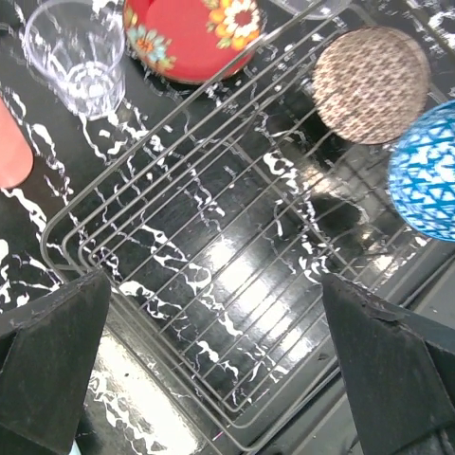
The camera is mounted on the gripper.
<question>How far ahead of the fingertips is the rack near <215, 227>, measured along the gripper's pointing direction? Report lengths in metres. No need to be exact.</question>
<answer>Roughly 0.18m.</answer>
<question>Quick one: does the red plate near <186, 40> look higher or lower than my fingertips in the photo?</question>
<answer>The red plate near <186, 40> is higher in the photo.</answer>
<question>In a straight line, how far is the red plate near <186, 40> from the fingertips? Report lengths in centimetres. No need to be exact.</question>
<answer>Something like 37cm.</answer>
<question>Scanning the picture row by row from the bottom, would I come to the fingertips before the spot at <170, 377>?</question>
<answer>No.</answer>
